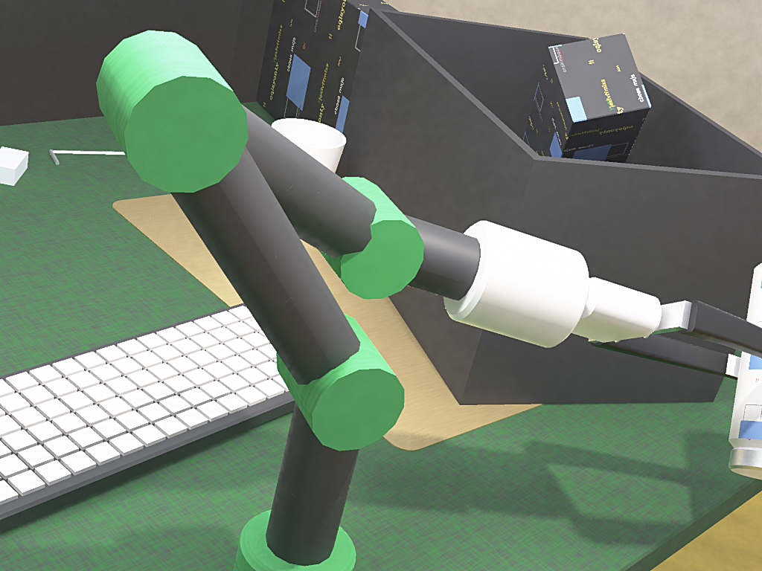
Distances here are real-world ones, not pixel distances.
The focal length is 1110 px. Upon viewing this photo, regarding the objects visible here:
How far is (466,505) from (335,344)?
0.875 feet

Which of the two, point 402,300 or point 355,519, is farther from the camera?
point 402,300

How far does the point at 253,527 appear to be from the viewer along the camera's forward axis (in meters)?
0.673

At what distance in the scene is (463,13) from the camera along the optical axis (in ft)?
12.287

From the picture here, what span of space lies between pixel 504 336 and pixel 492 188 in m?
0.119

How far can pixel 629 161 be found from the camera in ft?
3.703

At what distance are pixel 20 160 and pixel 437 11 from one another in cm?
281.2

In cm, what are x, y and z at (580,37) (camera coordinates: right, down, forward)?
(21.8, -27.1, 121.4)

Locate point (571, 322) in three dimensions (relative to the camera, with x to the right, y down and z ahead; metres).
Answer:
(0.119, 0.023, 0.693)

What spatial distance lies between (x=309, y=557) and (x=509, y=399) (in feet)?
1.051

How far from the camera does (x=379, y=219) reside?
64.3 centimetres

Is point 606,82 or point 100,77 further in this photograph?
point 606,82

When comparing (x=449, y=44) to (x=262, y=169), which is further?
(x=449, y=44)

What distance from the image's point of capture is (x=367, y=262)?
0.653 metres

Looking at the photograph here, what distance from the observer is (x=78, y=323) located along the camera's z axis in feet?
2.942

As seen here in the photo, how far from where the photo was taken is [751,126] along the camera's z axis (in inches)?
155.14

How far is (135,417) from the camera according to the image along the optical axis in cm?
77.2

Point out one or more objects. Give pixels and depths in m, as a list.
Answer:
- hex key (82, 152): 1.190 m
- keyboard (132, 408): 0.785 m
